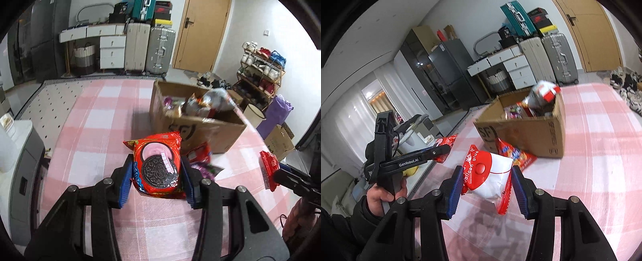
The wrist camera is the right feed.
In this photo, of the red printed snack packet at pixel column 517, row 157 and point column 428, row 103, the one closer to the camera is the red printed snack packet at pixel column 517, row 157.
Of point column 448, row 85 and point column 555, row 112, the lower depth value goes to point column 555, row 112.
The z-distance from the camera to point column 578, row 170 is 19 centimeters.
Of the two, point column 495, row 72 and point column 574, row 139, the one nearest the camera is point column 574, row 139.
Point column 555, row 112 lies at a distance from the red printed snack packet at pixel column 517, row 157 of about 12 centimeters.
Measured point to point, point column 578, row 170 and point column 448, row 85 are 254 centimeters apart.
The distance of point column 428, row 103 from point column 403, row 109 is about 85 centimeters.
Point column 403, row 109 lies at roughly 285 centimeters from the camera.
